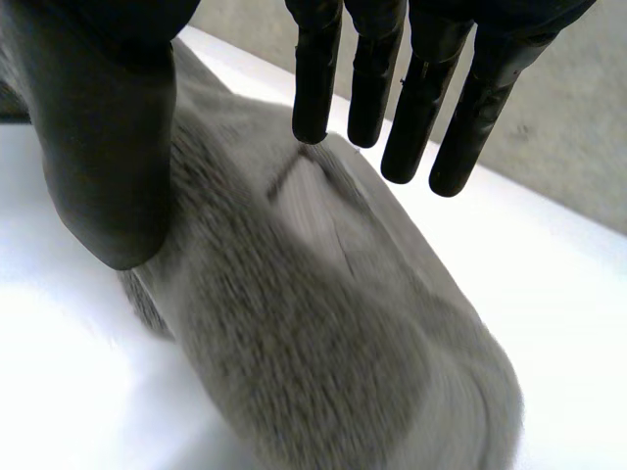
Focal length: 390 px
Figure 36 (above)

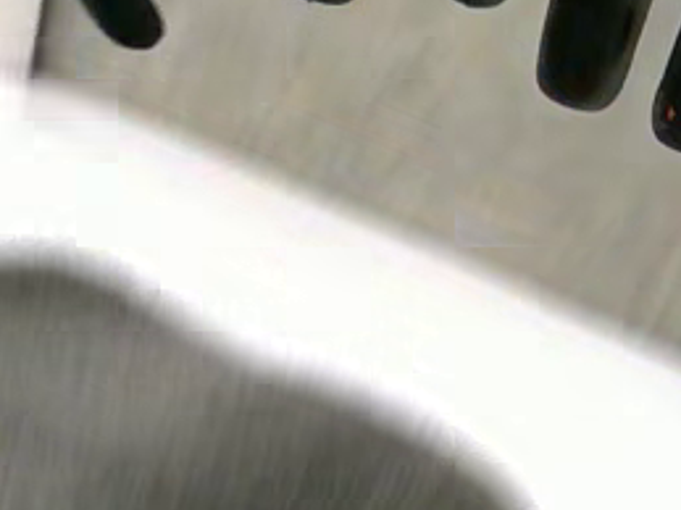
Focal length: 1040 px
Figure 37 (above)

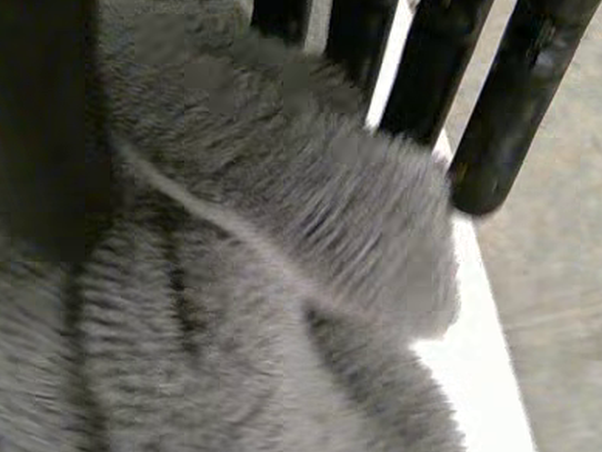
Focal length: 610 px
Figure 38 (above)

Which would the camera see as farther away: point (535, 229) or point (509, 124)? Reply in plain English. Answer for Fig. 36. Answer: Probably point (509, 124).
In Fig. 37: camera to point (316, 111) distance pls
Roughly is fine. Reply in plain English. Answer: Approximately 76 cm.
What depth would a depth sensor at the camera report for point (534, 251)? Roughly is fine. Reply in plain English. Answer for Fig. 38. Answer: 63 cm, roughly.
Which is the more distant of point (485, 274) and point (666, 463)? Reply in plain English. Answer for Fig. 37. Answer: Point (485, 274) is more distant.
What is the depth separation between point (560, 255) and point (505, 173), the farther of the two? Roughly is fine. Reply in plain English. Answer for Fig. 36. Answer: 19 cm.
